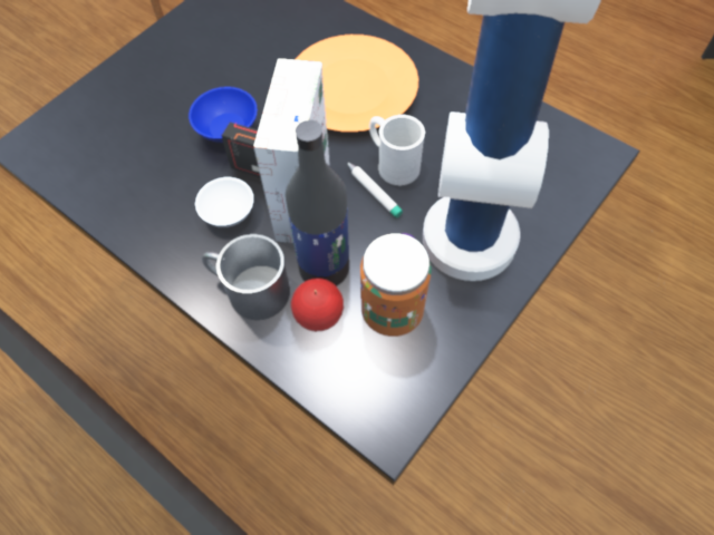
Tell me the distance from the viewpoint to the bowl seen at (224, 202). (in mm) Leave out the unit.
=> 1001
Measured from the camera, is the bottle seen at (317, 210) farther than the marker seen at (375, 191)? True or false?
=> false
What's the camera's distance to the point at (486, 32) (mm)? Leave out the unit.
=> 653
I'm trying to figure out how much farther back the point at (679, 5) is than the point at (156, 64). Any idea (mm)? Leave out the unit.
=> 1135
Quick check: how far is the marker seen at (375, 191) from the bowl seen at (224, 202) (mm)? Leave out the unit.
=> 239
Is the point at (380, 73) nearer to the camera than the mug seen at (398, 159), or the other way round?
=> mug seen at (398, 159)
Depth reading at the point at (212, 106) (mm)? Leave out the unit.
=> 1084
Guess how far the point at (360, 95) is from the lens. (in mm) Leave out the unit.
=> 1108
